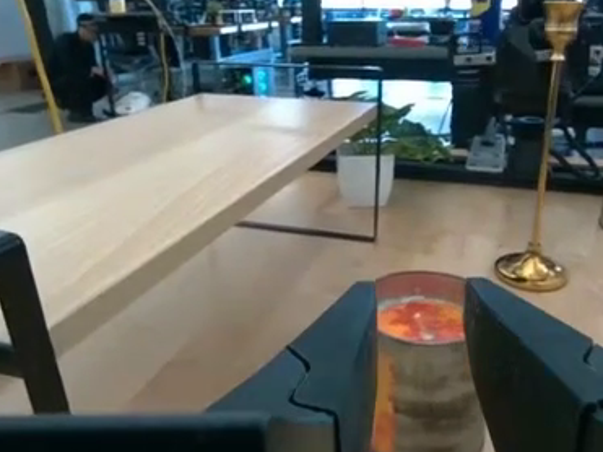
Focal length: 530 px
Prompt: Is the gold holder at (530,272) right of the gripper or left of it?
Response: Right.

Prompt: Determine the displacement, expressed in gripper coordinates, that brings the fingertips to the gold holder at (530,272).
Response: Right: 136 mm; down: 162 mm; forward: 327 mm.

